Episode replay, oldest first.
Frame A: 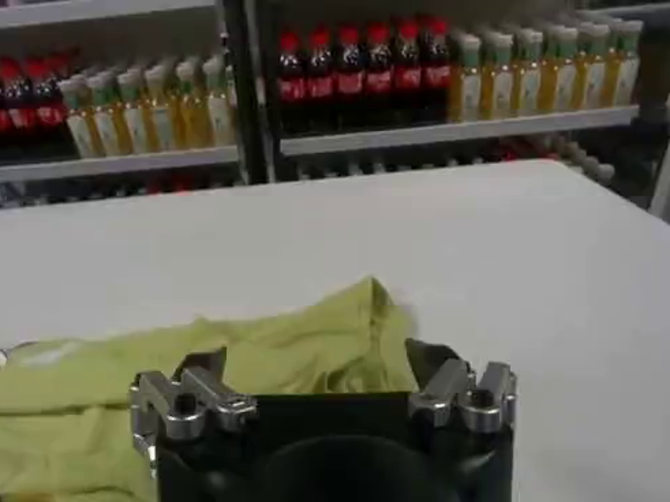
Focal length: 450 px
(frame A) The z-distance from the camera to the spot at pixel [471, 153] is 1.356 m.
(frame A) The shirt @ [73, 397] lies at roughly 0.303 m from the camera.
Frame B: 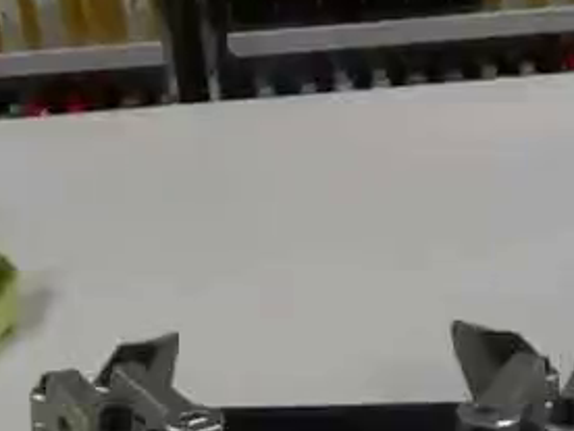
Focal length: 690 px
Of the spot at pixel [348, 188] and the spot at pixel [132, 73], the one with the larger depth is the spot at pixel [132, 73].
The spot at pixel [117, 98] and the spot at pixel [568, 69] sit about 0.843 m from each other.
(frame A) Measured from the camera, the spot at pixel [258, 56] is 0.977 m away.
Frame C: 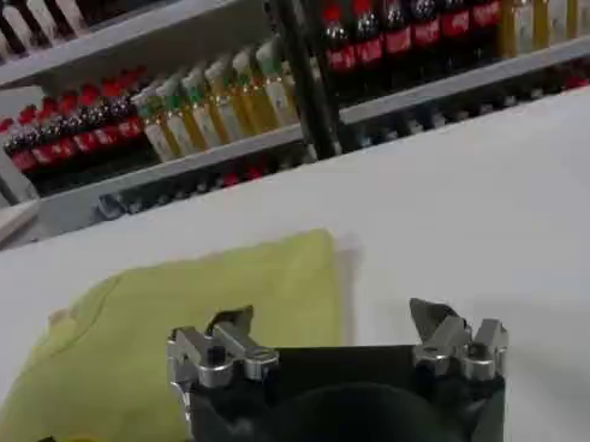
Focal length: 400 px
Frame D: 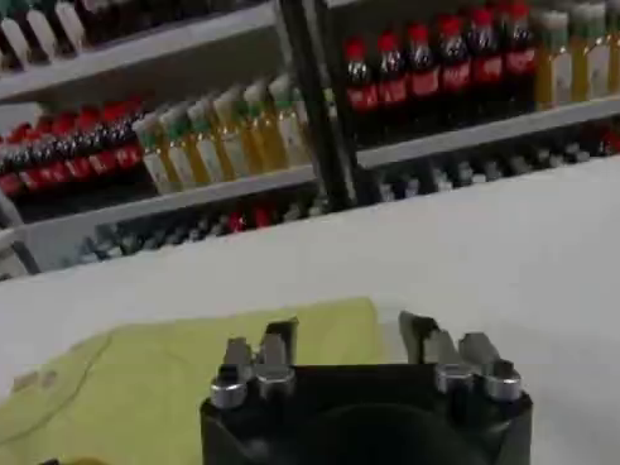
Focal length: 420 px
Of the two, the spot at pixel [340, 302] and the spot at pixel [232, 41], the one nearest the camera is the spot at pixel [340, 302].
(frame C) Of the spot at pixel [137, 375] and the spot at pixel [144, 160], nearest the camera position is the spot at pixel [137, 375].
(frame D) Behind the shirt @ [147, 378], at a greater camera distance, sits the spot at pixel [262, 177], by 0.703 m.
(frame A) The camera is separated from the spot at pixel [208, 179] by 1.328 m.
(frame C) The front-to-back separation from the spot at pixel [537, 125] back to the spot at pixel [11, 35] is 0.632 m.
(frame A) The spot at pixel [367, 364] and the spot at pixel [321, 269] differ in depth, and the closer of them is the spot at pixel [367, 364].
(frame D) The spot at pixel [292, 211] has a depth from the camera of 1.183 m.
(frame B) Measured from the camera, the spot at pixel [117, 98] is 1.329 m away.
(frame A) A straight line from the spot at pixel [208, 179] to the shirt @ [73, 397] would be 1.090 m long.
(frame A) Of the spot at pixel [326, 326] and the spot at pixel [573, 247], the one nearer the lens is the spot at pixel [326, 326].
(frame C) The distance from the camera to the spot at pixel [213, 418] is 0.122 m.
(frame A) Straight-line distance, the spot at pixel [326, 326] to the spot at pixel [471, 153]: 1.129 m.
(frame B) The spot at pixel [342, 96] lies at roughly 0.663 m from the camera.
